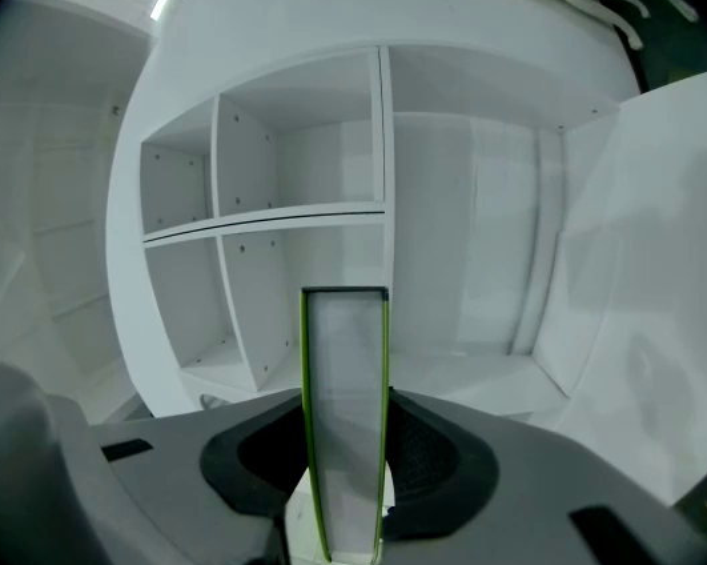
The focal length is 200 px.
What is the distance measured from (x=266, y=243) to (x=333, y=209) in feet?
0.90

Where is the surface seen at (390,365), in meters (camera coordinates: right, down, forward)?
(0.106, 0.237, 0.543)

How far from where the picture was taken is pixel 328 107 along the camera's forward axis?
37.1 cm

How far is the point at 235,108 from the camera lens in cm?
30.3

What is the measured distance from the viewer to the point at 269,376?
49.4cm

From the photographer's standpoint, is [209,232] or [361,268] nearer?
[209,232]

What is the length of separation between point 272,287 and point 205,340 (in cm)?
36.0

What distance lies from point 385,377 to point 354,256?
473 mm

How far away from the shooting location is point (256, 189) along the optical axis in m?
0.42

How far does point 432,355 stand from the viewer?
22.85 inches

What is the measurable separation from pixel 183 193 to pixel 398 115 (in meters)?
0.65

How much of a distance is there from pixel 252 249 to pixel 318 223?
222mm

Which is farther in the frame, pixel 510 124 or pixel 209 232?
pixel 510 124

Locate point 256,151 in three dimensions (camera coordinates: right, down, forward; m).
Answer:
(-0.231, -0.313, 0.403)

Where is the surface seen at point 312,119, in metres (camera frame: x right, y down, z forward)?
(-0.103, -0.408, 0.417)

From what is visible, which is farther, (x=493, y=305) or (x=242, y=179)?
(x=493, y=305)

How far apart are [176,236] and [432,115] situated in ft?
2.23

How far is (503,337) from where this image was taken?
546 mm

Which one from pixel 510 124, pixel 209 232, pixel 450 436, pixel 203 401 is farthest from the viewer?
pixel 203 401

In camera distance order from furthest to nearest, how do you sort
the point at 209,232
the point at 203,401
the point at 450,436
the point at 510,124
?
1. the point at 203,401
2. the point at 510,124
3. the point at 209,232
4. the point at 450,436

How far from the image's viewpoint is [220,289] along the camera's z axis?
64.2cm

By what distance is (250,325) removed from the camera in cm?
43.2

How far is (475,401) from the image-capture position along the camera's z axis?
0.39 meters
